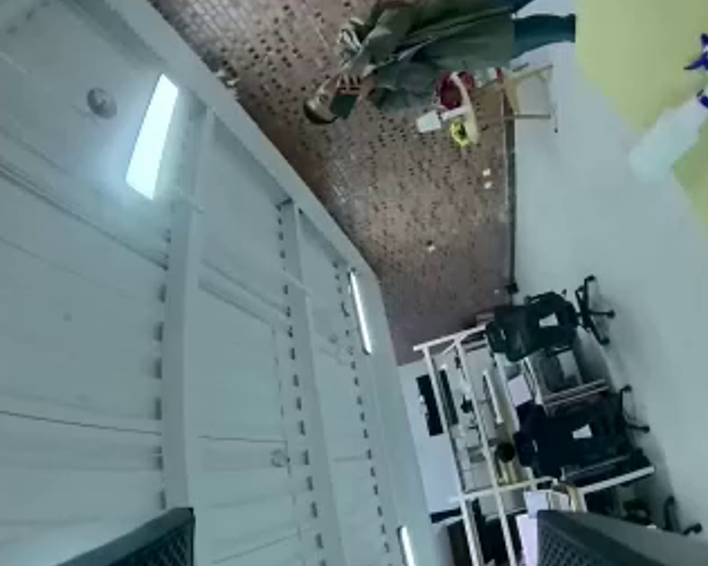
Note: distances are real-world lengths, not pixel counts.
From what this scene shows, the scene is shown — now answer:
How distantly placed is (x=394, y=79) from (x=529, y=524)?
3.566 meters

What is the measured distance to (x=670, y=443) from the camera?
163.8 cm

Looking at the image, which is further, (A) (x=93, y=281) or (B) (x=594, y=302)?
(B) (x=594, y=302)

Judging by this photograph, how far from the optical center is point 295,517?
7.016ft

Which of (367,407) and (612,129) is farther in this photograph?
(367,407)

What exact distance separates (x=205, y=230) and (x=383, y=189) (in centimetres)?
213.1

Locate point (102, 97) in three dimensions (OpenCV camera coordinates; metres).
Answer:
(-1.263, -0.999, 1.493)

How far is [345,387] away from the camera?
387.9cm

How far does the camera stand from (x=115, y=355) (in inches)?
59.73

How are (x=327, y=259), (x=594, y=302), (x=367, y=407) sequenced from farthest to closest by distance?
(x=327, y=259) > (x=367, y=407) > (x=594, y=302)

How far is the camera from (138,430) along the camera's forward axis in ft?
4.742

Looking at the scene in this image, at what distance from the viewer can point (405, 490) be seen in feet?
12.353

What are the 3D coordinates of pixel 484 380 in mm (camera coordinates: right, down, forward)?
(1520, 1100, 3668)

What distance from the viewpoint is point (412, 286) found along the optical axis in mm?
5808

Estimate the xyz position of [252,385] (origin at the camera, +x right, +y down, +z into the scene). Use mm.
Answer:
(-767, 745, 2421)

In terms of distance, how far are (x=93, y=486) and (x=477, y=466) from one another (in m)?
3.732

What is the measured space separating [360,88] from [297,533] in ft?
8.954

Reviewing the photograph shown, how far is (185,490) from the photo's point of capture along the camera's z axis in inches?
53.23

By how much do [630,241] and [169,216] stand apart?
10.163 ft

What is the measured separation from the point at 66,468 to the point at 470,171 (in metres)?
4.314

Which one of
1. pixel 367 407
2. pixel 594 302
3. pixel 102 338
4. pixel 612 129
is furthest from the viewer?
pixel 367 407

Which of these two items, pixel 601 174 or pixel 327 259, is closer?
pixel 601 174

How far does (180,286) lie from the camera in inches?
76.54
